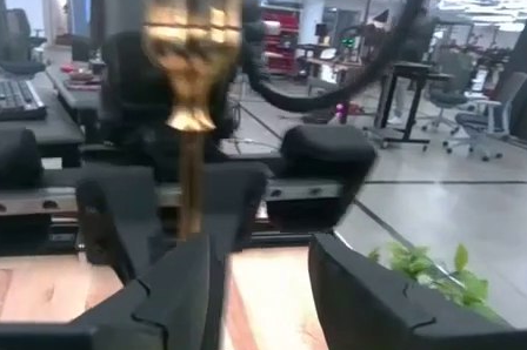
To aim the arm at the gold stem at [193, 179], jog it 21 mm to the left and 12 mm up.
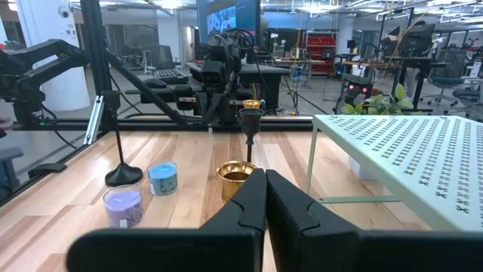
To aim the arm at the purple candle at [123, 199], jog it 182 mm to the left and 152 mm down.
